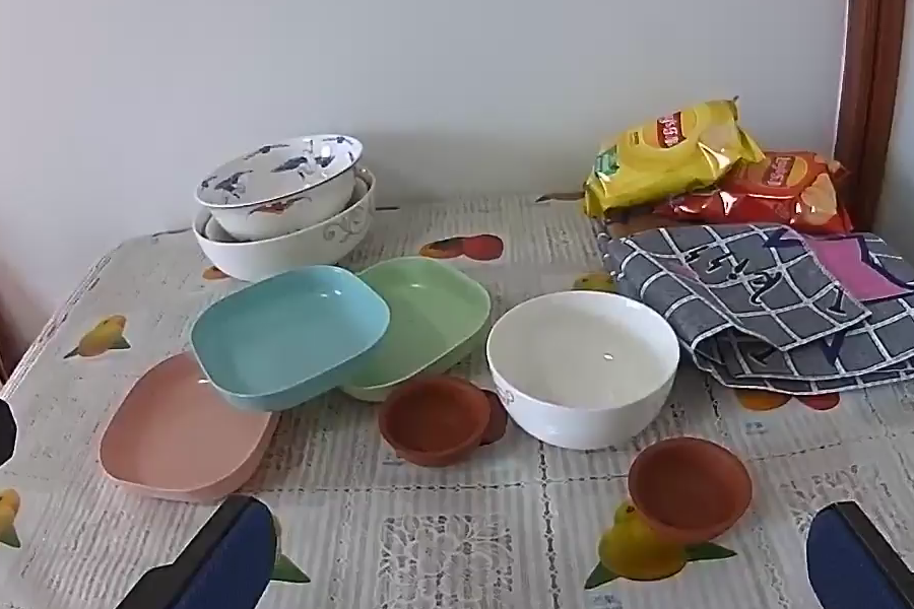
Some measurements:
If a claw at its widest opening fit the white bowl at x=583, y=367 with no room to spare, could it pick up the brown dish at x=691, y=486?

yes

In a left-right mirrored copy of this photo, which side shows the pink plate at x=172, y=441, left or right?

right

